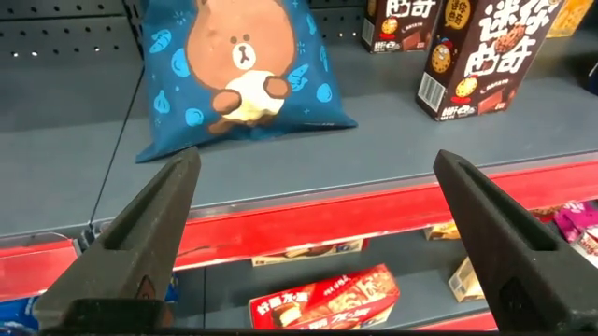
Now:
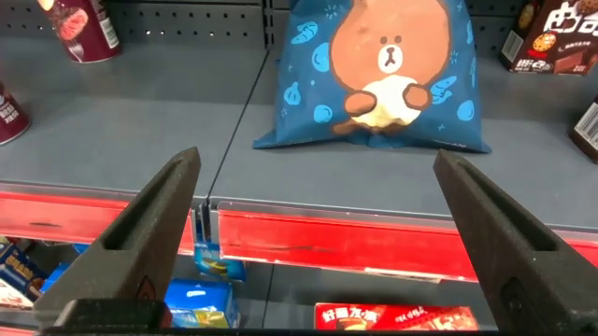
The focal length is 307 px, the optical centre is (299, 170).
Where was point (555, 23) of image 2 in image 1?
[393, 10]
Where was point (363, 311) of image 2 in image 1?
[294, 294]
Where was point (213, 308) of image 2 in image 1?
out of view
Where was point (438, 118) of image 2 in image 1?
[301, 103]
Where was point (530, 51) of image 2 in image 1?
[381, 35]
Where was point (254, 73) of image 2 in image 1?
[131, 86]
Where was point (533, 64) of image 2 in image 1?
[387, 45]
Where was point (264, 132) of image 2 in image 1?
[145, 145]
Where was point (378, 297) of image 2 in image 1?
[309, 278]
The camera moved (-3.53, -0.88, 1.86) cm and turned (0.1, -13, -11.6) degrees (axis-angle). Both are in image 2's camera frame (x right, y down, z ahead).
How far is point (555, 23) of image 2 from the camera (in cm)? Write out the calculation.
Match in image 1: (393, 10)
Lens distortion: small
With the camera's turn undone = (393, 10) rotated by (-0.1, 13, 11.6) degrees = (511, 24)
Disparity in x = 511 - 555 = -44 px
Pixels from centre = 511 - 299 = 212 px
Depth = (focal length * move right - pixels from centre * move ahead) / disparity = (307 * (-3.53) - 212 * 1.86) / (-44) = (-1083.71 - 394.32) / (-44) = -1478.03 / (-44) = 33.6 cm
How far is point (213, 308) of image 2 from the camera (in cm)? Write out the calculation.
Match in image 1: out of view, so can't triangulate
Estimated depth: about 44.3 cm
